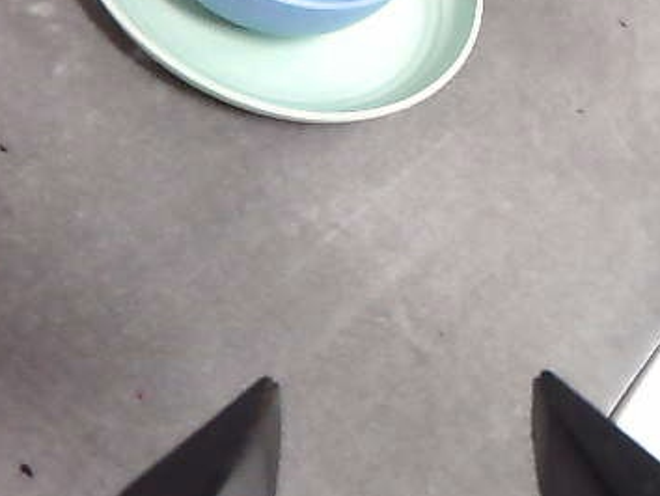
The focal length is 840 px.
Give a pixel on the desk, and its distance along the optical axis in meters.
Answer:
(25, 234), 0.331 meters

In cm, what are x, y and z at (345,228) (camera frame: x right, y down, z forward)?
(0.7, -0.9, 37.8)

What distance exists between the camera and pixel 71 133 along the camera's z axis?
35.3 centimetres

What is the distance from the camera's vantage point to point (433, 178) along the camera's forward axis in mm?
404

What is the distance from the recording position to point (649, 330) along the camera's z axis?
1.341 ft

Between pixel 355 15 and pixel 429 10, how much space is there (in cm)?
7.7

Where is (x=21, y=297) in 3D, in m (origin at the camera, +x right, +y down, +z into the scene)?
(-0.111, 0.017, 0.322)

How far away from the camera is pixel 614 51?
47.9cm

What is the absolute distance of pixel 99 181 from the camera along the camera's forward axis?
349mm

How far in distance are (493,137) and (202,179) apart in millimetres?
153

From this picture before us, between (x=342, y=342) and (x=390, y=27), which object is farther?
(x=390, y=27)

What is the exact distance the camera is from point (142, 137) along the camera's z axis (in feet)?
1.190

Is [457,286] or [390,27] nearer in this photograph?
[457,286]

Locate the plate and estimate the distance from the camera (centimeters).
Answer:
[360, 75], 40.7 centimeters

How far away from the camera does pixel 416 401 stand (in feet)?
1.171

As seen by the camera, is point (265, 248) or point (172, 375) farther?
point (265, 248)

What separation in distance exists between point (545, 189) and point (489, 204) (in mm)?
36

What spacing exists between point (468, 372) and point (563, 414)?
0.270 metres

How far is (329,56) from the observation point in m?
0.405
